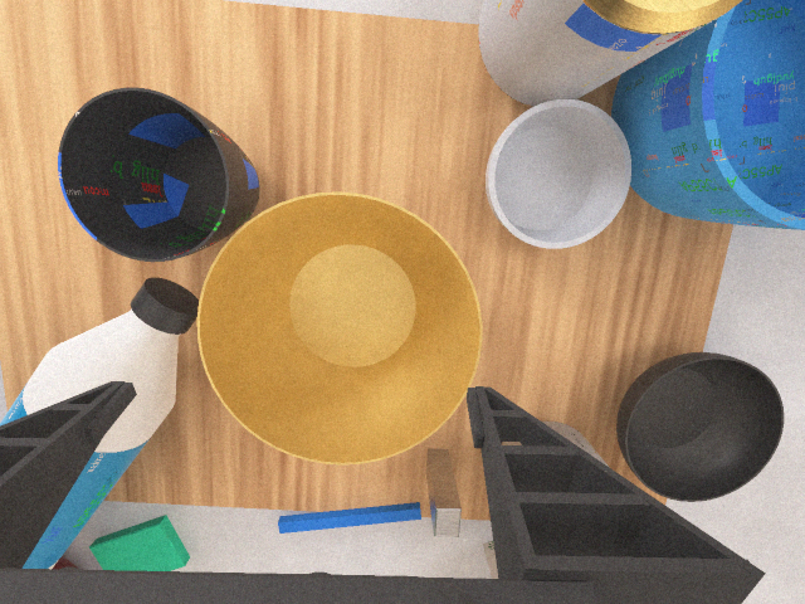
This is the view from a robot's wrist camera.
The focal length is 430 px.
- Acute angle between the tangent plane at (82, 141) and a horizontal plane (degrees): 87
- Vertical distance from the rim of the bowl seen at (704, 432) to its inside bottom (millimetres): 29
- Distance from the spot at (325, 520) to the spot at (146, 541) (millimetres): 117
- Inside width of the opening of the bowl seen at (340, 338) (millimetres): 127
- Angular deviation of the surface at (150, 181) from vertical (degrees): 10
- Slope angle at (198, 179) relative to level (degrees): 0
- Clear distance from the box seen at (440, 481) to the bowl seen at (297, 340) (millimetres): 40
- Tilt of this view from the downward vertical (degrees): 13
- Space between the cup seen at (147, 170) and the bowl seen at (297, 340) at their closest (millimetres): 5
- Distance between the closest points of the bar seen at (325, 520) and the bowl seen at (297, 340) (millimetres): 84
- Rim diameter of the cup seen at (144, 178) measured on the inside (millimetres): 65
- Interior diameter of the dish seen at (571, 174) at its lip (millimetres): 66
